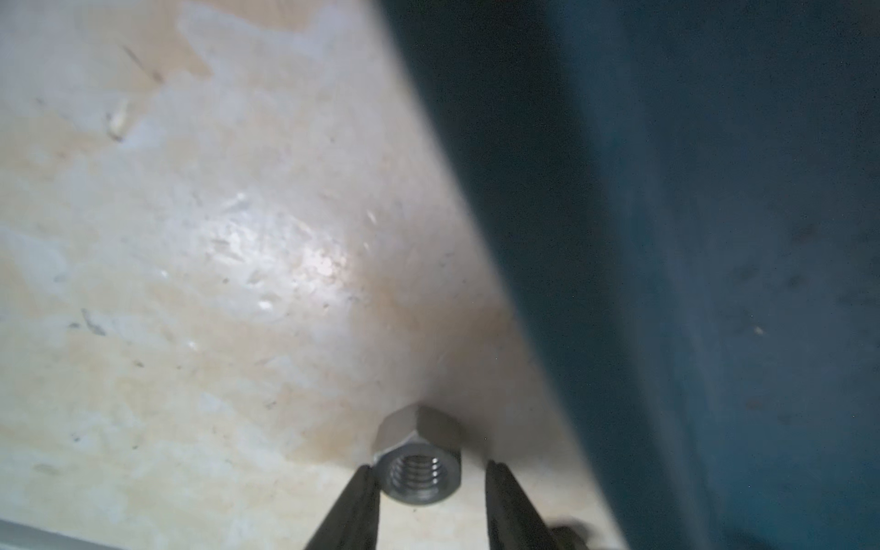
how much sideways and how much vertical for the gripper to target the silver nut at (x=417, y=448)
0.5 cm to the left and 1.7 cm up
